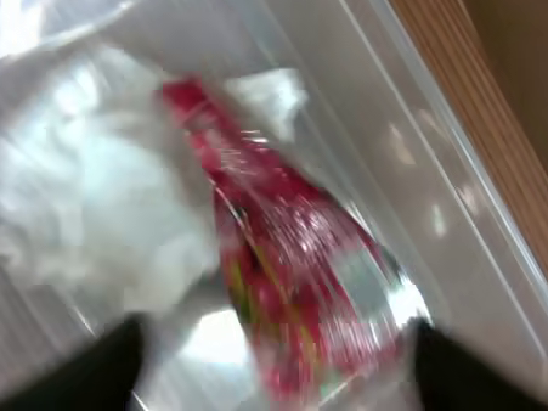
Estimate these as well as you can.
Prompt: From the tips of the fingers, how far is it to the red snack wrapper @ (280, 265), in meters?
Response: approx. 0.081 meters

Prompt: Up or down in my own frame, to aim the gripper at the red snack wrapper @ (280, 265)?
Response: down

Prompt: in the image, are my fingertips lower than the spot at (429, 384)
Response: no

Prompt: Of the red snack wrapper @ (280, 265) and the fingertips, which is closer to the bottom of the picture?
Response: the fingertips

